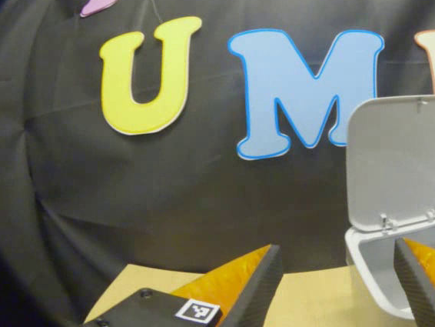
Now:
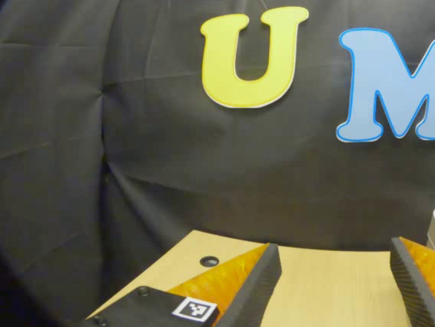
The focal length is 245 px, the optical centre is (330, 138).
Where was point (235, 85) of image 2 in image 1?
[132, 110]
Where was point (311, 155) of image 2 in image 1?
[216, 178]
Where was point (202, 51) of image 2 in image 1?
[101, 76]
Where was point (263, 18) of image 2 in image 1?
[156, 33]
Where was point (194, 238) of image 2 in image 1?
[131, 275]
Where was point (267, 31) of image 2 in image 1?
[160, 46]
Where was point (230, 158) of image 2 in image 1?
[139, 189]
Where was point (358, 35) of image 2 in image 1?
[249, 38]
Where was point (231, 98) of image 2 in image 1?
[130, 125]
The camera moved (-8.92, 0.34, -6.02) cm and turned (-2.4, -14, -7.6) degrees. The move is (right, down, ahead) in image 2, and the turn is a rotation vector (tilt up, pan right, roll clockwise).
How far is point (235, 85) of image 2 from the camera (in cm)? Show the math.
Same point in image 1: (132, 110)
Lens distortion: too large to triangulate
Depth by eye ≈ 61.7 cm
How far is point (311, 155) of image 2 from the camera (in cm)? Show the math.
Same point in image 1: (216, 178)
Lens distortion: too large to triangulate
Depth by eye ≈ 62.0 cm
